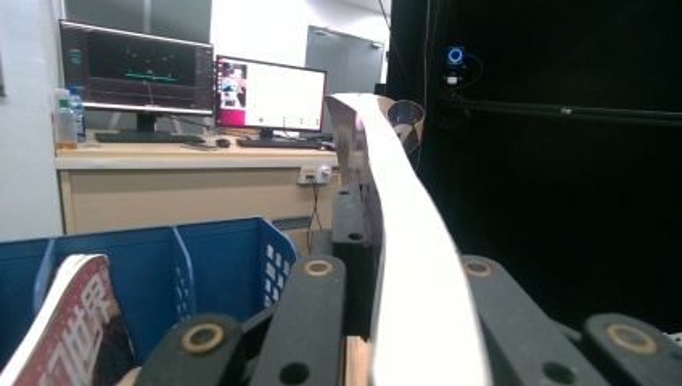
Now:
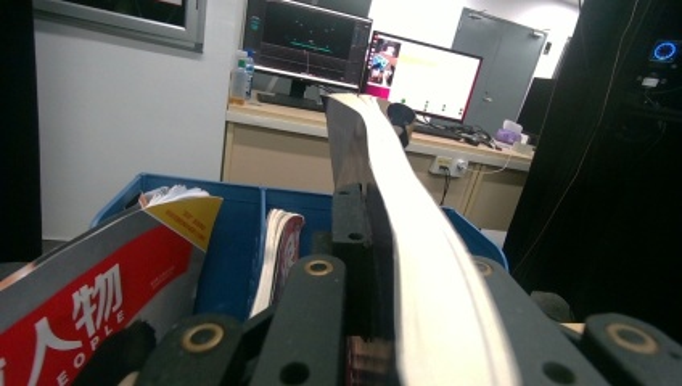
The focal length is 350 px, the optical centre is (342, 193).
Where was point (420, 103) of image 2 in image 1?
[278, 120]
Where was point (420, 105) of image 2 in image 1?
[278, 121]
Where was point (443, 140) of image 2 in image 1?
[305, 151]
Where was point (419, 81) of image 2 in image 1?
[272, 99]
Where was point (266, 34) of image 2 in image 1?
[93, 68]
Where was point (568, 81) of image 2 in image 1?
[395, 84]
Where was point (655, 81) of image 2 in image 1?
[455, 79]
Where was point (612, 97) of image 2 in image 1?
[429, 94]
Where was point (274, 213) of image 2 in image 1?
[65, 260]
